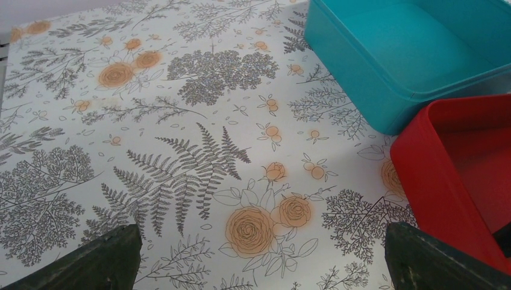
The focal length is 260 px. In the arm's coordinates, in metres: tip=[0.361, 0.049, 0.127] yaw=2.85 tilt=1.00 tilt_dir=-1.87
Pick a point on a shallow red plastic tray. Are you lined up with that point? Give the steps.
Shallow red plastic tray: at (457, 205)
Where the gripper would land if lowered straight down: (261, 275)
Gap right in the picture ~ 0.131 m
Gap up in the picture ~ 0.036 m
Picture right, in the arm's axes = (cos(yaw), sin(yaw)) = (cos(2.85), sin(2.85)) = (-0.958, 0.287)
Picture up, in the arm's axes = (-sin(yaw), cos(yaw)) = (-0.287, -0.958)
Move = gap right * picture right + gap up * picture up = 0.131 * (-0.958, 0.287) + 0.036 * (-0.287, -0.958) = (-0.136, 0.003) m
Target = tip + move = (0.361, 0.049) + (-0.136, 0.003) = (0.225, 0.052) m
Length of the move = sqrt((-0.136)**2 + 0.003**2) = 0.136 m
Lined up (within 0.02 m)? 0.136 >= 0.02, so no
